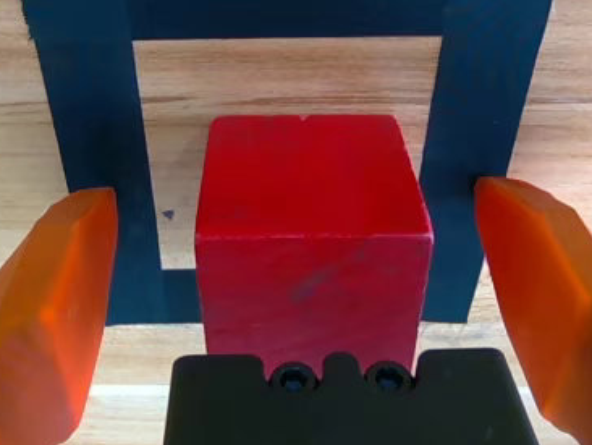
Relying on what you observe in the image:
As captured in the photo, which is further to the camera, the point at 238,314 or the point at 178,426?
the point at 238,314

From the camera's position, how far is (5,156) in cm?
14.0

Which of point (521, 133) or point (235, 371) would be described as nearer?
point (235, 371)

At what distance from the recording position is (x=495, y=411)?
0.239 feet

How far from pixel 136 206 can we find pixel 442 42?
0.257 feet

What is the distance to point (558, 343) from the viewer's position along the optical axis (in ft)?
0.35

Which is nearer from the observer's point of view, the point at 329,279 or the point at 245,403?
the point at 245,403

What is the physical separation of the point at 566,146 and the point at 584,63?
0.02 meters

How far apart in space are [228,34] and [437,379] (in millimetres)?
79

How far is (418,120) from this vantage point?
0.454 ft

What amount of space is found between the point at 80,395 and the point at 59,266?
0.079 feet

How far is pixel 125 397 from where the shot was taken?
0.20 metres

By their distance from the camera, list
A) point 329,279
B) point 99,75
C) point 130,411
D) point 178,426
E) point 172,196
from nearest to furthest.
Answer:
point 178,426 → point 329,279 → point 99,75 → point 172,196 → point 130,411

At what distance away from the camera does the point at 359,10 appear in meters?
0.12

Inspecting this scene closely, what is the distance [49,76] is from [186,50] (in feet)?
0.10

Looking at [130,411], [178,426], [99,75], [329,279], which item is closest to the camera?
[178,426]

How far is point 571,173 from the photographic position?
149 millimetres

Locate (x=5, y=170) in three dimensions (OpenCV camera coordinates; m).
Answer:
(-0.067, -0.012, 0.143)

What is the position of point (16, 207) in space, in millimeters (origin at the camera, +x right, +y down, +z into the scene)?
(-67, -3, 150)

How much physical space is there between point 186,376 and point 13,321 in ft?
0.12

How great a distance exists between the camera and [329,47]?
5.00 inches

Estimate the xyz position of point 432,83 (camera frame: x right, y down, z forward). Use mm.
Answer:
(28, -29, 133)

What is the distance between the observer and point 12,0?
11.8 centimetres
